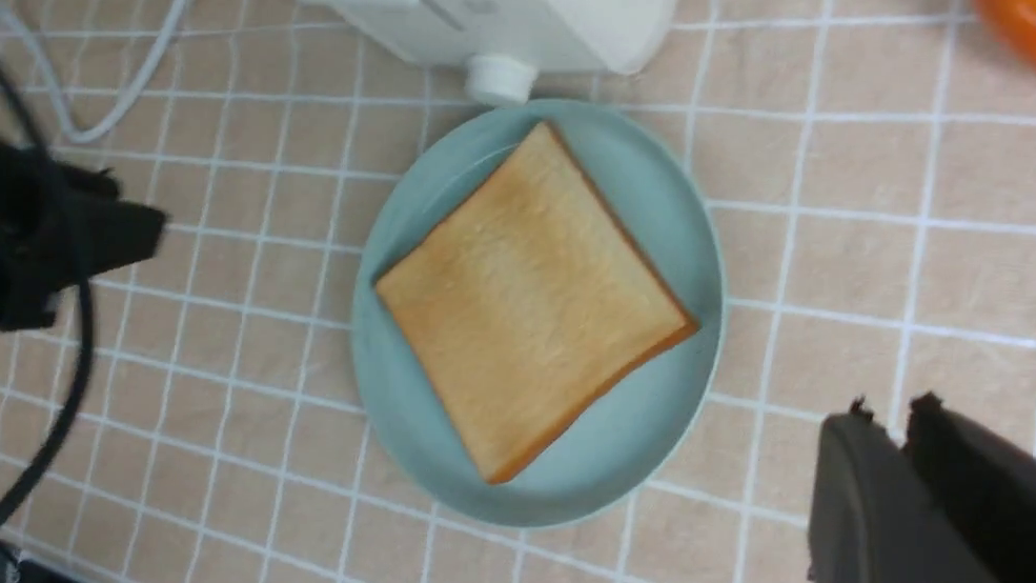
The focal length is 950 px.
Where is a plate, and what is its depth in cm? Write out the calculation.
Position in the image: (630, 456)
Edge pixels: (490, 523), (585, 103)
Span in pixels = sqrt((585 - 490)**2 + (523 - 103)**2) = 431 px
True span ~ 19.2 cm
Distance = focal length * true span / span in pixels = 950 * 19.2 / 431 = 42.3 cm
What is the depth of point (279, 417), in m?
0.512
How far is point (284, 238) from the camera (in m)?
0.528
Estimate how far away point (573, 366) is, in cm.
41.0
